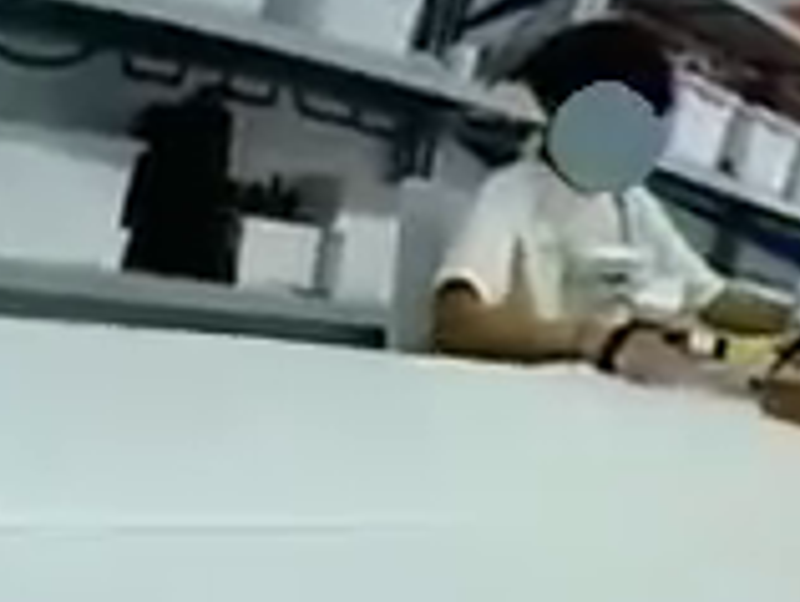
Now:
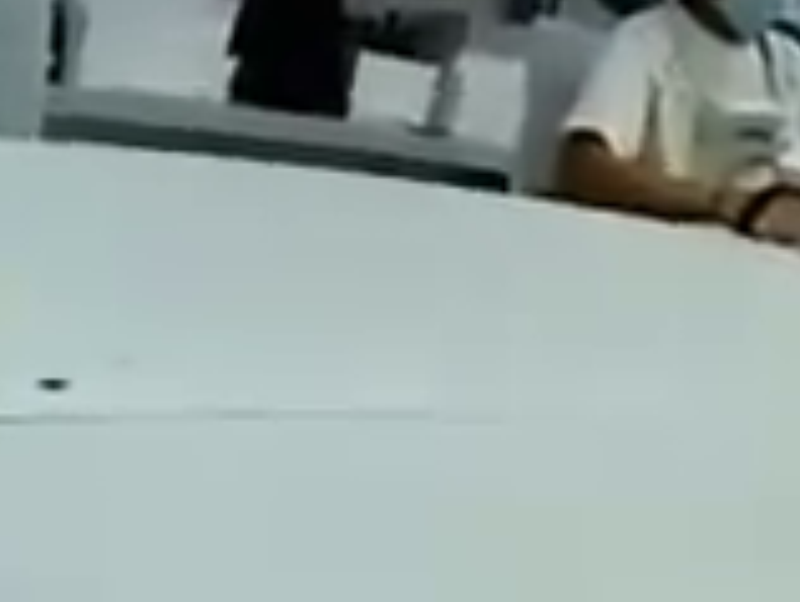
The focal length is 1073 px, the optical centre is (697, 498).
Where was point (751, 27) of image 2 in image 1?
[607, 179]
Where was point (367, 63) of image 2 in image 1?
[252, 228]
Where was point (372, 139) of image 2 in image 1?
[259, 302]
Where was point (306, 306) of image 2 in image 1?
[180, 446]
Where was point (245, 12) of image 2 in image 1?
[136, 183]
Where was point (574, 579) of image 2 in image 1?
out of view
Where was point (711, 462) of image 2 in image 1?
[500, 551]
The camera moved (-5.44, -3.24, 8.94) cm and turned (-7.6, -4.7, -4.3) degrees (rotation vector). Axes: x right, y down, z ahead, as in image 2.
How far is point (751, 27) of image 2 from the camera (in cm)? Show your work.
Match in image 1: (607, 179)
Lens distortion: too large to triangulate
Depth by eye: about 160.9 cm
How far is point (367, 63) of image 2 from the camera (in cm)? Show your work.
Match in image 1: (252, 228)
Lens distortion: too large to triangulate
Depth by eye: about 227.5 cm
